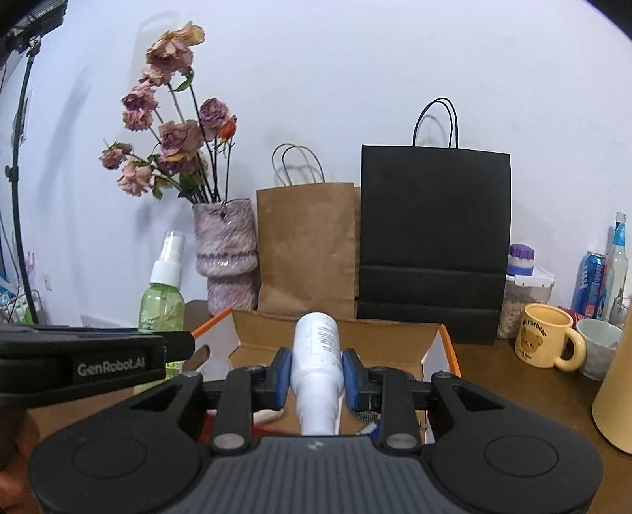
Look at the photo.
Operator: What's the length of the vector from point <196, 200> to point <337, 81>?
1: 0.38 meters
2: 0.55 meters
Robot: 1
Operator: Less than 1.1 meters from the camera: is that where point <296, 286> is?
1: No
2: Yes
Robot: 2
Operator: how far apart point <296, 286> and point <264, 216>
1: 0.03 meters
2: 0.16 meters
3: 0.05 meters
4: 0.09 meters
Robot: 2
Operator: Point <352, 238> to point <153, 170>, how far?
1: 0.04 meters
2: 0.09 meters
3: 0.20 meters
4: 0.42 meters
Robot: 4
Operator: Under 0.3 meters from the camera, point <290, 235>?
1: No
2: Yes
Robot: 1
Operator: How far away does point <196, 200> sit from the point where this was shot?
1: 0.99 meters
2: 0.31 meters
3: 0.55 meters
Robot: 3
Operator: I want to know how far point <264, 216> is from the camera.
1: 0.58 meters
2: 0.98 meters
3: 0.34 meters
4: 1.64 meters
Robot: 1
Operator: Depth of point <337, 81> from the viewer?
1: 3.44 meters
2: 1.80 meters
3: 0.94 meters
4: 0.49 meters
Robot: 4
